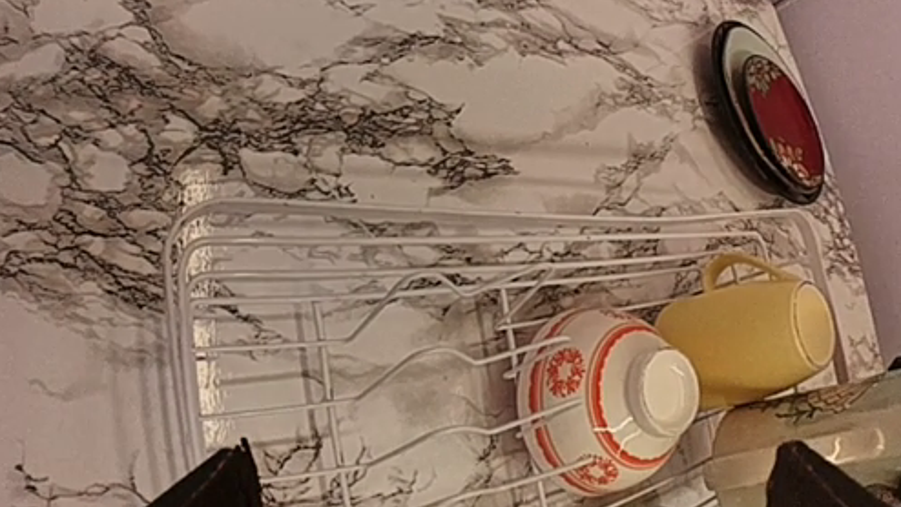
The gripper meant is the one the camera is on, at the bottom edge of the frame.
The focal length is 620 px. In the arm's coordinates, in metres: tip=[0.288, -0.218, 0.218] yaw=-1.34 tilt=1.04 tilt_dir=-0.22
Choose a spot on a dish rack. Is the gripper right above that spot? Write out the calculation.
Dish rack: pixel (351, 338)
Where the gripper would land: (242, 451)
Error right in the image ≈ 0.052 m
Error up in the image ≈ 0.063 m
Image right, in the arm's axes = (cos(yaw), sin(yaw)) = (cos(-1.34), sin(-1.34)) = (0.229, -0.973)
Image up, in the arm's axes = (-sin(yaw), cos(yaw)) = (0.973, 0.229)
Move = error right * image right + error up * image up = 0.052 * (0.229, -0.973) + 0.063 * (0.973, 0.229) = (0.073, -0.036) m
New position = tip + move = (0.288, -0.218) + (0.073, -0.036) = (0.361, -0.254) m
Length of the move = sqrt(0.073^2 + (-0.036)^2) = 0.081 m
Lined up (within 0.02 m)? 0.081 >= 0.02, so no
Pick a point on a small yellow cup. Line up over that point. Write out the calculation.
Small yellow cup: pixel (756, 338)
Where the gripper would land: (242, 451)
Error right in the image ≈ 0.255 m
Error up in the image ≈ 0.062 m
Image right, in the arm's axes = (cos(yaw), sin(yaw)) = (cos(-1.34), sin(-1.34)) = (0.229, -0.973)
Image up, in the arm's axes = (-sin(yaw), cos(yaw)) = (0.973, 0.229)
Move = error right * image right + error up * image up = 0.255 * (0.229, -0.973) + 0.062 * (0.973, 0.229) = (0.119, -0.234) m
New position = tip + move = (0.288, -0.218) + (0.119, -0.234) = (0.407, -0.452) m
Length of the move = sqrt(0.119^2 + (-0.234)^2) = 0.263 m
Lined up to begin with (within 0.02 m)? 0.263 >= 0.02, so no
